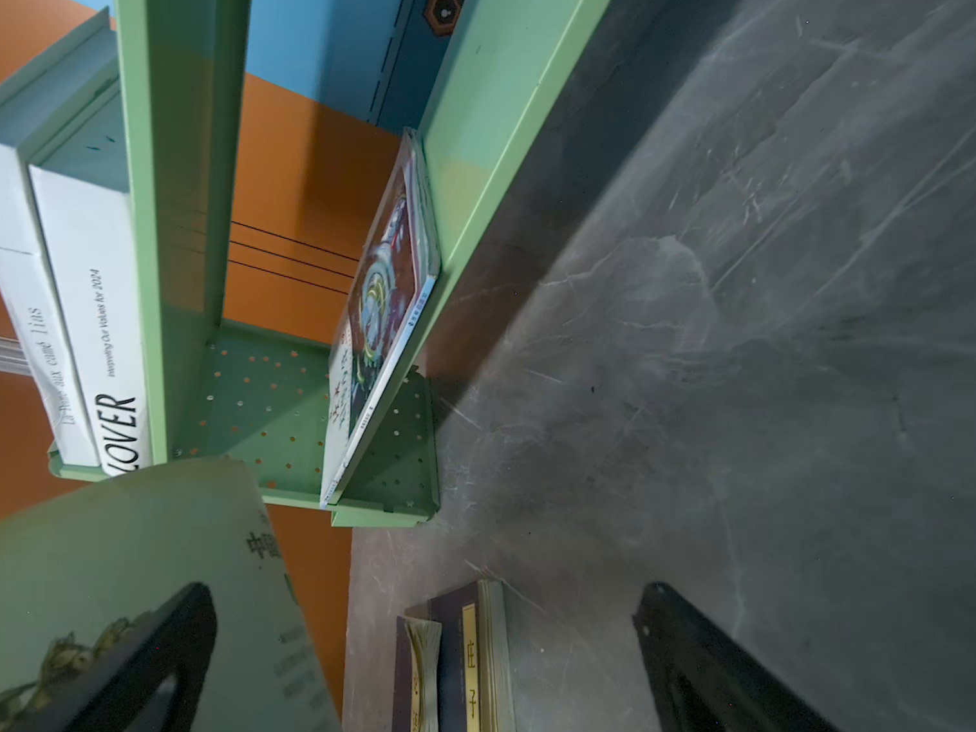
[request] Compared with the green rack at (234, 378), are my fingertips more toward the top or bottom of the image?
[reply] The fingertips are closer to the bottom edge than the green rack at (234, 378).
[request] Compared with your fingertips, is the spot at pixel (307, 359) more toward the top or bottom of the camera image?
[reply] The spot at pixel (307, 359) is nearer the top of the camera image than the fingertips.
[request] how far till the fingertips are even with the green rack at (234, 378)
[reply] About 35.3 cm along the axis.
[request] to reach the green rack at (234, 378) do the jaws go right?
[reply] no
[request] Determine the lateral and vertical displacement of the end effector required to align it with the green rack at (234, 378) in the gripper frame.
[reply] Shift 21.3 cm to the left and 14.1 cm down.
